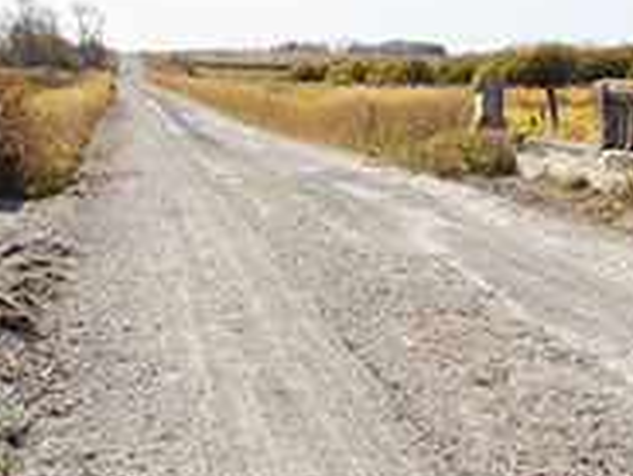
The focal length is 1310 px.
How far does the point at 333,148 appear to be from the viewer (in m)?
26.3

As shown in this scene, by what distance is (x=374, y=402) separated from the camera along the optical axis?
6617 mm

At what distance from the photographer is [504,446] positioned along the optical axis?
5703mm

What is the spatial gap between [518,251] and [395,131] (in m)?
13.8

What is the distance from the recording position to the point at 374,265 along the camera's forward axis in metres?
10.7

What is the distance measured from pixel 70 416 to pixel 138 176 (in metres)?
14.0

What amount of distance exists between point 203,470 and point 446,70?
60.8 meters

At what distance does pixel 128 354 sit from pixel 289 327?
1127 millimetres

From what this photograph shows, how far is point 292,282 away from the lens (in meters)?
10.2

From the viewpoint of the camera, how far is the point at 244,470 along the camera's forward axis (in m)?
5.62

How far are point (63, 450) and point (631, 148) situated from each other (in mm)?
10147

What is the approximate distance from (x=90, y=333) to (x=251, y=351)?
124 centimetres

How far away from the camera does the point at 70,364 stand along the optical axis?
775 cm

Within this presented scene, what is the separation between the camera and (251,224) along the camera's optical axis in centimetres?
1380

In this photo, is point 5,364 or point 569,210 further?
point 569,210

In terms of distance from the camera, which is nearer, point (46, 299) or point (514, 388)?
point (514, 388)

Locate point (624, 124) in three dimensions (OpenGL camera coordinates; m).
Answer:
(3.60, 1.32, -15.13)

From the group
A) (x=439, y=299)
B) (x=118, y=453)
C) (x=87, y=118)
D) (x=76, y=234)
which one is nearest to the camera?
(x=118, y=453)

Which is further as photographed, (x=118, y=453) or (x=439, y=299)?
(x=439, y=299)

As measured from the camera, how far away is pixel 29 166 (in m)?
17.4

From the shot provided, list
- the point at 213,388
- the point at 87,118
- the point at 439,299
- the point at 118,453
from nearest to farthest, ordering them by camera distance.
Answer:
the point at 118,453
the point at 213,388
the point at 439,299
the point at 87,118

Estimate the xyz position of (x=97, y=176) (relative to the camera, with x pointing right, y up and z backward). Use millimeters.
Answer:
(-3236, 907, -20099)

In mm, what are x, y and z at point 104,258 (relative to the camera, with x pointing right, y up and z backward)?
(-1832, -186, -11701)
